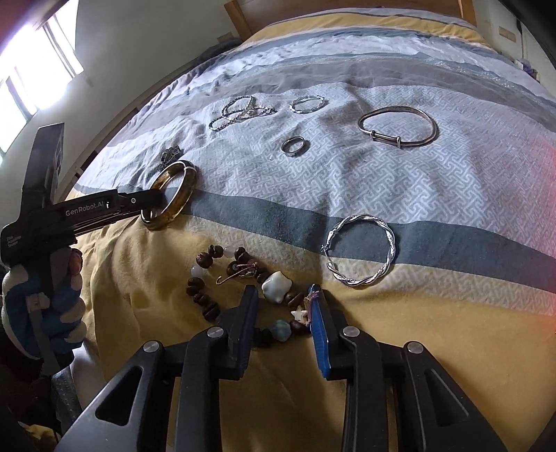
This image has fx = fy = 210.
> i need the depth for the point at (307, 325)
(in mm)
95 millimeters
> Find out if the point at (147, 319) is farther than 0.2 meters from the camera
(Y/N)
N
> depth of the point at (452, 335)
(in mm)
63 millimeters
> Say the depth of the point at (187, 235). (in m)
0.147 meters
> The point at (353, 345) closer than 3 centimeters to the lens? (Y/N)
N
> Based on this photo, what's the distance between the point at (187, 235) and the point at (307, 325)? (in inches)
4.1 inches
